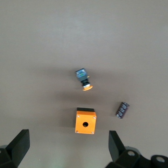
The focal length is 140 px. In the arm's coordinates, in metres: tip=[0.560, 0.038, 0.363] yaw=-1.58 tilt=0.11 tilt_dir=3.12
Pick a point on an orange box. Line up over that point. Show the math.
Orange box: at (85, 121)
Spot straight below the gripper: (75, 78)
Error right in the picture ~ 0.036 m
Error up in the picture ~ -0.150 m
Picture right, in the arm's axes = (cos(yaw), sin(yaw)) = (cos(-1.58), sin(-1.58)) = (-0.009, -1.000)
Picture up, in the arm's axes = (-sin(yaw), cos(yaw)) = (1.000, -0.009)
Move = error right * picture right + error up * picture up = 0.036 * (-0.009, -1.000) + (-0.150) * (1.000, -0.009) = (-0.150, -0.035) m
Goal = tip + move = (0.560, 0.038) + (-0.150, -0.035) = (0.410, 0.003) m
Distance to move = sqrt((-0.150)**2 + (-0.035)**2) = 0.154 m
Lined up before the move (within 0.02 m)? 0.154 >= 0.02, so no
